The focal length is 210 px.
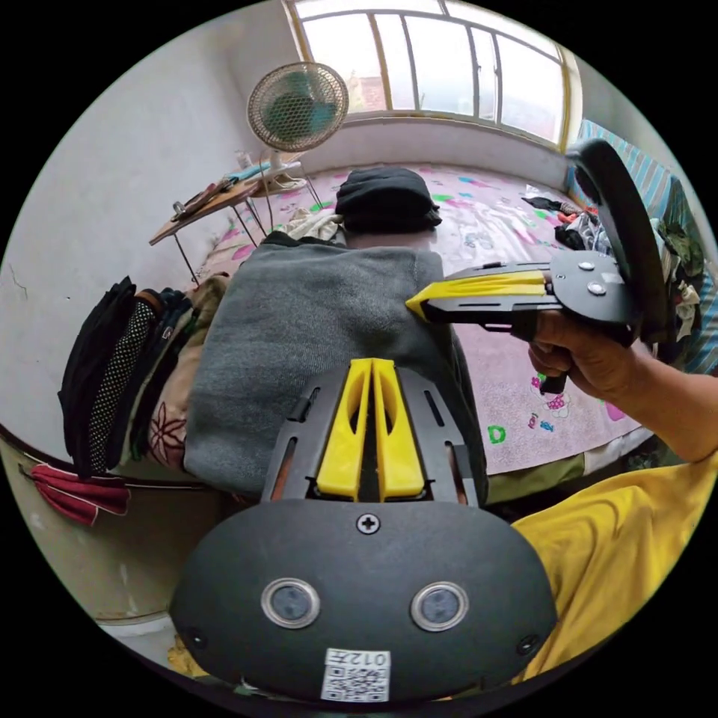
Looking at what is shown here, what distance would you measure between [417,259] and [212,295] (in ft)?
2.211

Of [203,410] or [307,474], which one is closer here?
[307,474]

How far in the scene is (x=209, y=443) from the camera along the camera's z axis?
18.1 centimetres

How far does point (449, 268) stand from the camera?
0.765 m

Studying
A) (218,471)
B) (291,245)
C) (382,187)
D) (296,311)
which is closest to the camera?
(218,471)

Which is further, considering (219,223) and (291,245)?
(219,223)

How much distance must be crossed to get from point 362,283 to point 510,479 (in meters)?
0.593

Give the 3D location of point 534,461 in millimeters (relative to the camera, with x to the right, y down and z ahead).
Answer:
(478, 265, 424)

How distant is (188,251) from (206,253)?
0.547 feet

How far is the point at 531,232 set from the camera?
2.830 feet

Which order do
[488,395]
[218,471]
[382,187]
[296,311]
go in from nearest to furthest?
[218,471]
[296,311]
[488,395]
[382,187]

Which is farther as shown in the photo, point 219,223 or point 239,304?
point 219,223

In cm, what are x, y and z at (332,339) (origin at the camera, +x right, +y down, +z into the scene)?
(-3.2, -2.8, 22.6)

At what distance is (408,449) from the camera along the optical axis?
74 mm

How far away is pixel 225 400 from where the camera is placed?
7.85 inches

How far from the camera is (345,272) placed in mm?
277

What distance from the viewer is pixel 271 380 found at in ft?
0.671

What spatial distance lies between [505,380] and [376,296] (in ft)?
1.704

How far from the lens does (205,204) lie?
0.468 metres

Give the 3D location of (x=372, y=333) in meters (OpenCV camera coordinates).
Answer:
(0.012, -0.035, 0.226)

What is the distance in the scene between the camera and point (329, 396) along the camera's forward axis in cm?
9.6

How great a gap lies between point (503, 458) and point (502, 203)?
168.2cm

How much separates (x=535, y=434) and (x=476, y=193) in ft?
5.600
